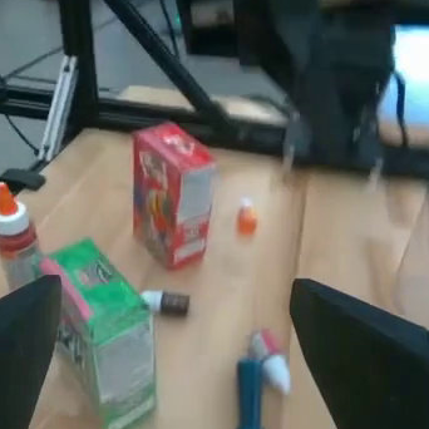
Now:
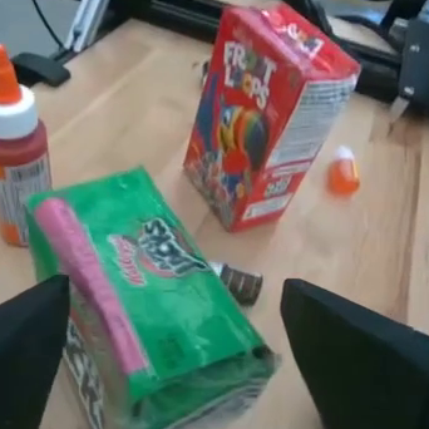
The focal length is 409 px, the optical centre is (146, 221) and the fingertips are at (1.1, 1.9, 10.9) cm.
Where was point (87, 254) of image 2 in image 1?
[65, 278]
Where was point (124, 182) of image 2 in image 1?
[81, 245]
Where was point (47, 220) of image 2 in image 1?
[45, 268]
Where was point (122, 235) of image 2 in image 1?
[81, 269]
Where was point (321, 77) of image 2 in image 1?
[192, 168]
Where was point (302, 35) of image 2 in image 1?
[181, 141]
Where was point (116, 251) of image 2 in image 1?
[78, 276]
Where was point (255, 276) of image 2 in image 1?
[184, 296]
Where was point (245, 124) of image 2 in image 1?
[160, 199]
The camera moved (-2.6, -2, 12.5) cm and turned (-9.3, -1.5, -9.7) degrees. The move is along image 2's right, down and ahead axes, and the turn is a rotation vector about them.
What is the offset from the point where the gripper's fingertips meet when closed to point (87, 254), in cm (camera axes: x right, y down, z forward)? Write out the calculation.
Match in image 1: (65, 278)
Lens distortion: small
With the camera's turn undone = (65, 278) rotated by (9.3, 1.5, 9.7) degrees = (74, 198)
Shift in y = 198 - 254 = -56 px
Pixels from centre = 198 - 221 = -23 px
Depth = (focal length × move down - pixels from centre × move ahead) / shift = (409 × (-2) - (-23) × 12.5) / (-56) = (-818 - (-287.5)) / (-56) = -530.5 / (-56) = 9.5 cm
Right of the camera = (x - centre x) × depth / focal length = (87 - 146) × 9.5 / 409 = -1.4 cm
Down from the camera = (y - centre y) × depth / focal length = (254 - 221) × 9.5 / 409 = 0.8 cm
Offset = (right, down, depth) - fingertips = (-1.4, 0.8, 9.5) - (1.1, 1.9, 10.9) = (-2.5, -1.1, -1.4) cm
Between the fingers? maybe
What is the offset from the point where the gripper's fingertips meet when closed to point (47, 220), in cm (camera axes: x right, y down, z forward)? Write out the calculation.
Match in image 1: (45, 268)
Lens distortion: small
With the camera's turn undone = (45, 268) rotated by (9.3, 1.5, 9.7) degrees = (56, 185)
Shift in y = 185 - 220 = -35 px
Pixels from centre = 185 - 221 = -36 px
Depth = (focal length × move down - pixels from centre × move ahead) / shift = (409 × (-2) - (-36) × 12.5) / (-35) = (-818 - (-450)) / (-35) = -368 / (-35) = 10.5 cm
Right of the camera = (x - centre x) × depth / focal length = (47 - 146) × 10.5 / 409 = -2.5 cm
Down from the camera = (y - centre y) × depth / focal length = (220 - 221) × 10.5 / 409 = 0.0 cm
Offset = (right, down, depth) - fingertips = (-2.5, 0.0, 10.5) - (1.1, 1.9, 10.9) = (-3.6, -1.9, -0.4) cm
Between the fingers? no
